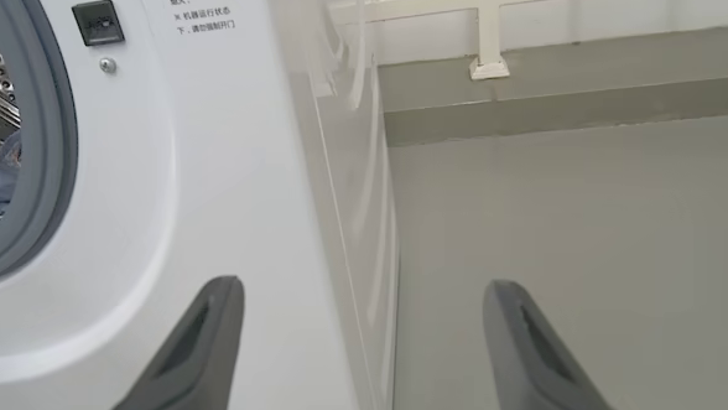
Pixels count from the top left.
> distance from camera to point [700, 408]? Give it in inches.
Approximately 23 in
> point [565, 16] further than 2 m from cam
No
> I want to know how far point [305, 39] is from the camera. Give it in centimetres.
Approximately 32 cm
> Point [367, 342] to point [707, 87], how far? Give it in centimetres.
Approximately 79 cm
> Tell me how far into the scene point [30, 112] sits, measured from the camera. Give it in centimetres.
Approximately 33 cm
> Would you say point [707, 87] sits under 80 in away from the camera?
Yes
